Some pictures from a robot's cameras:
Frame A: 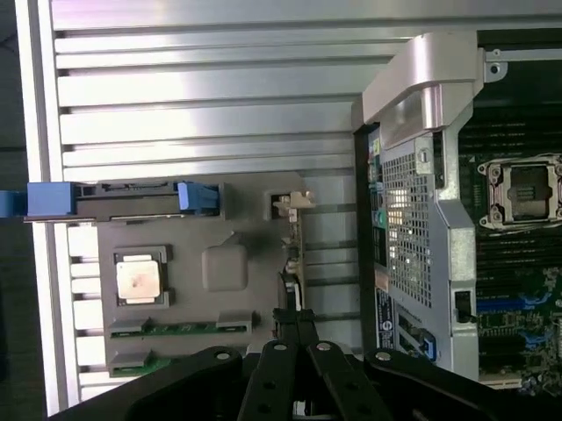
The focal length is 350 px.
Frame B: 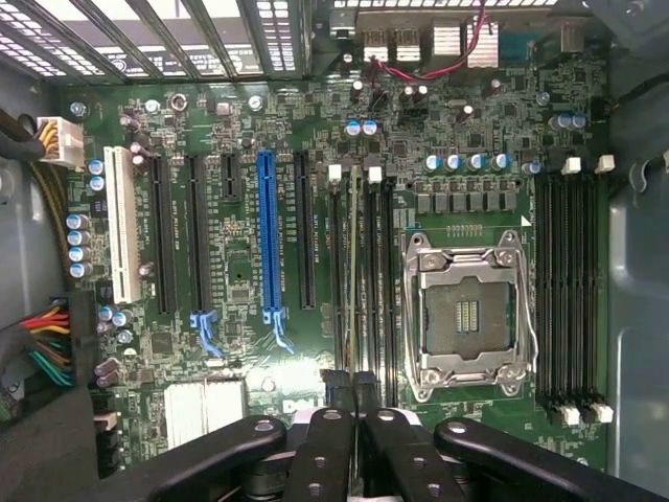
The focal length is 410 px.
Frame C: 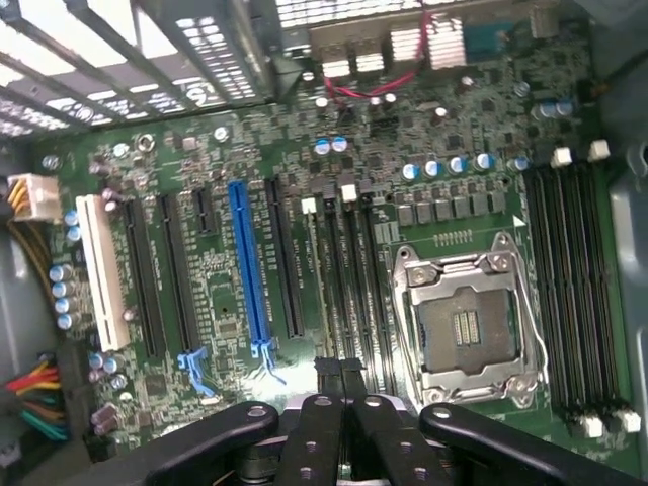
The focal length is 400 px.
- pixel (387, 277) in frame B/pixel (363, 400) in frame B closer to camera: pixel (363, 400) in frame B
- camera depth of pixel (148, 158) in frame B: 23.0 centimetres
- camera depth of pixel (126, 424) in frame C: 23.5 centimetres
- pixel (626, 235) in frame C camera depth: 22.2 centimetres
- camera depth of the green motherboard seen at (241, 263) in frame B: 24.3 centimetres
